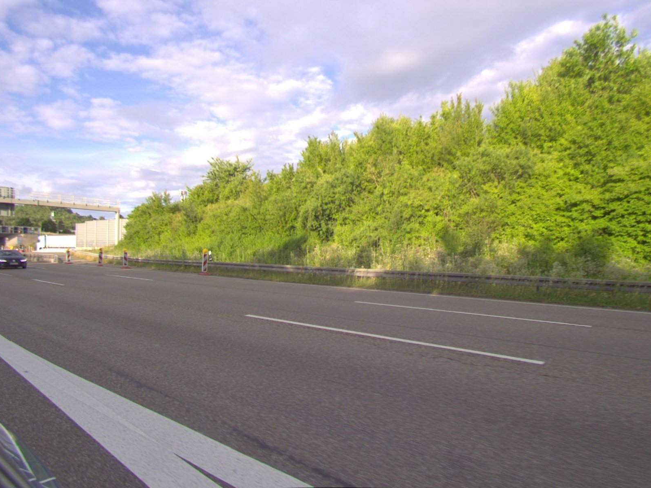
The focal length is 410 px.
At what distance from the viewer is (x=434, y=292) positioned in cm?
1436

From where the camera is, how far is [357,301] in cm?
1144

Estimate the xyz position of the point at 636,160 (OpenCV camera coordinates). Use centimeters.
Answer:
(1349, -351, 1722)

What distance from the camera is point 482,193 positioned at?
22.5 meters

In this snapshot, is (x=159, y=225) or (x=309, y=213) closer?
(x=309, y=213)

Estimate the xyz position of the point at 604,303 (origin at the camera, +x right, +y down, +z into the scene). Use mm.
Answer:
(7812, 1608, 11162)

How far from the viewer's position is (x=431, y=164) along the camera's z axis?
31.5 metres

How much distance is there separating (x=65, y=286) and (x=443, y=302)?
14.1m

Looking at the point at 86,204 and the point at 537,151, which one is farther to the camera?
the point at 86,204

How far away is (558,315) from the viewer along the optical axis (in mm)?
9066

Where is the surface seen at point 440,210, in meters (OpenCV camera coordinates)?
(6.46, -1.81, 22.62)

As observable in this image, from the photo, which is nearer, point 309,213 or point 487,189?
point 487,189

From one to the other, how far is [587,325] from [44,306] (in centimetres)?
1264

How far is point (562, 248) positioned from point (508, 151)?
260 inches

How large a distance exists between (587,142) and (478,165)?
5226mm

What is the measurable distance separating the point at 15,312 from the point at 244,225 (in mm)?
22512

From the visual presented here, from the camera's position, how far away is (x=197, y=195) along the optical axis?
5394 cm

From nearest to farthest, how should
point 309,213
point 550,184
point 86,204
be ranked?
point 550,184 < point 309,213 < point 86,204

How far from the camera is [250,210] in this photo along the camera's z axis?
105 ft

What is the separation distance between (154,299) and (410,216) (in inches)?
614

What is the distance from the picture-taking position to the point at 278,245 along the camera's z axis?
27992mm

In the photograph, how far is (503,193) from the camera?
19447 millimetres

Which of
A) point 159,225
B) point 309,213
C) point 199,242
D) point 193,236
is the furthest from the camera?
point 159,225
